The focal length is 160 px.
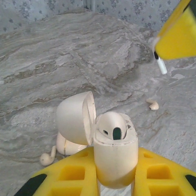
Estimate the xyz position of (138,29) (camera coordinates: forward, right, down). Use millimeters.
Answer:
(568, 146, -249)

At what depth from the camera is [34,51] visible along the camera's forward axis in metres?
0.44

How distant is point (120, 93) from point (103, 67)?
0.317 ft

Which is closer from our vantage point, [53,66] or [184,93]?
[184,93]

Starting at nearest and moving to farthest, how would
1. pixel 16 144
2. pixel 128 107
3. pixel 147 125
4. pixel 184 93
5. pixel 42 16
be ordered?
pixel 16 144 → pixel 147 125 → pixel 128 107 → pixel 184 93 → pixel 42 16

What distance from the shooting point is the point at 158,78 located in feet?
1.23

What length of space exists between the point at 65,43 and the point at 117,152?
1.504 ft

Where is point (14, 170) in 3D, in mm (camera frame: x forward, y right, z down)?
(226, -112, 98)

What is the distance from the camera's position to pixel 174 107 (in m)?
0.31

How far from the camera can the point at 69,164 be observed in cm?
7.1

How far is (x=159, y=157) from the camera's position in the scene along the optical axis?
0.237ft

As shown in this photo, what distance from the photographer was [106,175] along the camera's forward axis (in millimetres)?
67

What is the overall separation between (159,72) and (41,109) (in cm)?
28.6

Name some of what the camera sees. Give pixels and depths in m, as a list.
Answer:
- open charging case (115, 163): 0.064 m
- marble table (30, 61): 0.405 m

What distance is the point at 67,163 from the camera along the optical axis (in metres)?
0.07

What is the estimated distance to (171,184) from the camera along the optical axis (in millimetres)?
54

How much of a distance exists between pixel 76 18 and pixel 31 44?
0.23m
